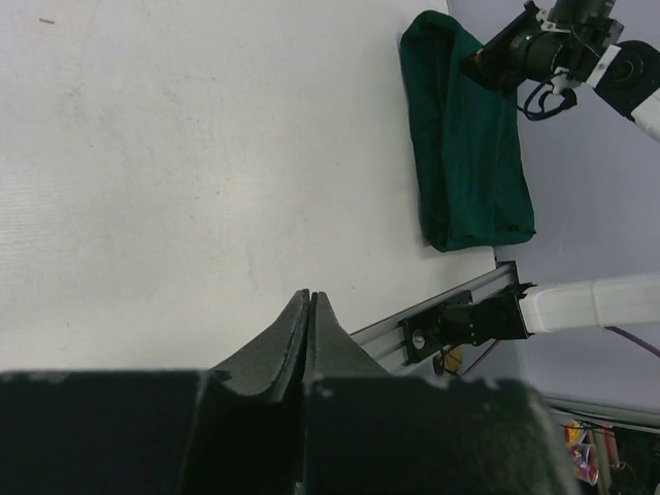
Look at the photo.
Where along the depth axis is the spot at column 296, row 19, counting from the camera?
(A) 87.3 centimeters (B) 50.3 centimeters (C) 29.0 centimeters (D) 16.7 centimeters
B
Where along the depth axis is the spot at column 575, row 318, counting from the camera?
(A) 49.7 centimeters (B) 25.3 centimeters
A
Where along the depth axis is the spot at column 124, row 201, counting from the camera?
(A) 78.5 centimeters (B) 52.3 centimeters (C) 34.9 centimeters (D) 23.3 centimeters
C
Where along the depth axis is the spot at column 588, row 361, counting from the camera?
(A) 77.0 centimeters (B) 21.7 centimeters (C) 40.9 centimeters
A
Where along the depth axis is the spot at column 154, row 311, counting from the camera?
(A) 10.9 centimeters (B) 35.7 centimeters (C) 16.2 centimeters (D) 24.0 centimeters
B
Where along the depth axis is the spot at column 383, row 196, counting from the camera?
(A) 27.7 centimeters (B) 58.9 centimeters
B
